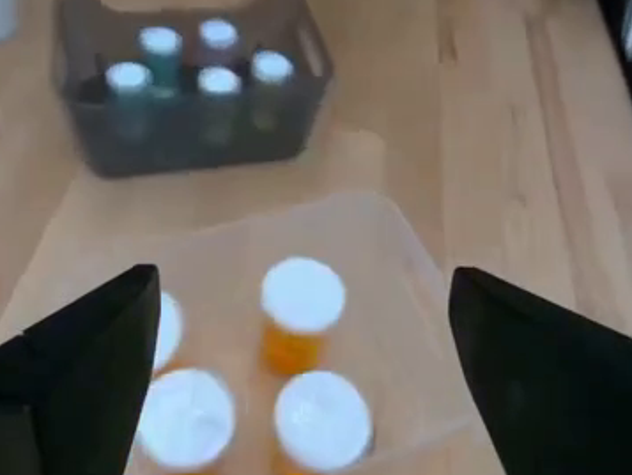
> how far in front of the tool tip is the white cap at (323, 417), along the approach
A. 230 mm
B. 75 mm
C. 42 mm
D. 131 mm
D
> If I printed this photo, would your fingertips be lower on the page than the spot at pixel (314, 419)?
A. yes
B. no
B
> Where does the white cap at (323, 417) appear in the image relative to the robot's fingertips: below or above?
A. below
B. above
A
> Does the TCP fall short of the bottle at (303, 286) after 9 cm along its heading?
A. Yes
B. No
A
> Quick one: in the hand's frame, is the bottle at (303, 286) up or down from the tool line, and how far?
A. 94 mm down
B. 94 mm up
A
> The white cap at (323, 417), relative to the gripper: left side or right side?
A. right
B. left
A
